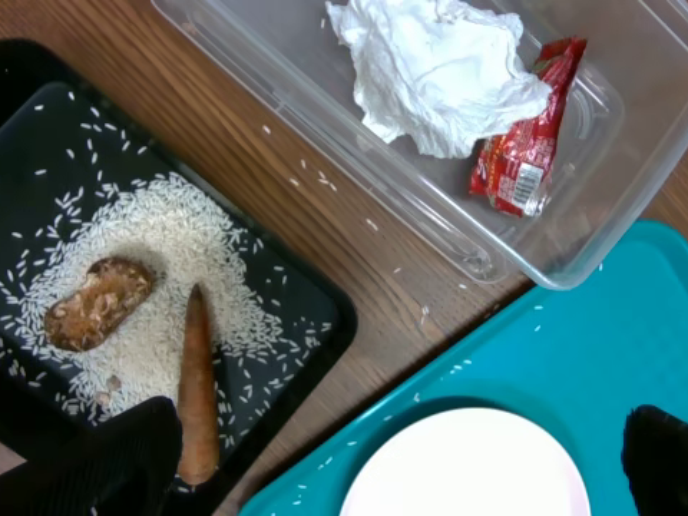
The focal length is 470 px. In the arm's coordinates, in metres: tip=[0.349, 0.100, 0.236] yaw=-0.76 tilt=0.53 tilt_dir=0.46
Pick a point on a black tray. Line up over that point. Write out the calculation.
Black tray: pixel (9, 141)
Going straight down, the gripper lands at: (335, 318)
Error right in the image ≈ -0.207 m
Error up in the image ≈ 0.112 m
Image right, in the arm's axes = (cos(yaw), sin(yaw)) = (cos(-0.76), sin(-0.76)) = (0.725, -0.689)
Image up, in the arm's axes = (-sin(yaw), cos(yaw)) = (0.689, 0.725)
Move = error right · image right + error up · image up = -0.207 · (0.725, -0.689) + 0.112 · (0.689, 0.725) = (-0.073, 0.224) m
New position = tip + move = (0.349, 0.100) + (-0.073, 0.224) = (0.276, 0.324) m
Length of the move = √((-0.073)² + 0.224²) = 0.236 m
Lined up to begin with (within 0.02 m)? 0.236 ≥ 0.02, so no
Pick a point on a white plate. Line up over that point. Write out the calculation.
White plate: pixel (475, 463)
Going straight down, the gripper lands at: (335, 318)
Error right in the image ≈ 0.103 m
Error up in the image ≈ -0.107 m
Image right, in the arm's axes = (cos(yaw), sin(yaw)) = (cos(-0.76), sin(-0.76)) = (0.725, -0.689)
Image up, in the arm's axes = (-sin(yaw), cos(yaw)) = (0.689, 0.725)
Move = error right · image right + error up · image up = 0.103 · (0.725, -0.689) + (-0.107) · (0.689, 0.725) = (0.001, -0.149) m
New position = tip + move = (0.349, 0.100) + (0.001, -0.149) = (0.350, -0.049) m
Length of the move = √(0.001² + (-0.149)²) = 0.149 m
Lined up to begin with (within 0.02 m)? 0.149 ≥ 0.02, so no
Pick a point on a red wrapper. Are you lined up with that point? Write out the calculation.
Red wrapper: pixel (512, 169)
Going straight down, the gripper lands at: (335, 318)
Error right in the image ≈ 0.122 m
Error up in the image ≈ 0.108 m
Image right, in the arm's axes = (cos(yaw), sin(yaw)) = (cos(-0.76), sin(-0.76)) = (0.725, -0.689)
Image up, in the arm's axes = (-sin(yaw), cos(yaw)) = (0.689, 0.725)
Move = error right · image right + error up · image up = 0.122 · (0.725, -0.689) + 0.108 · (0.689, 0.725) = (0.163, -0.006) m
New position = tip + move = (0.349, 0.100) + (0.163, -0.006) = (0.512, 0.094) m
Length of the move = √(0.163² + (-0.006)²) = 0.163 m
Lined up (within 0.02 m)? 0.163 ≥ 0.02, so no
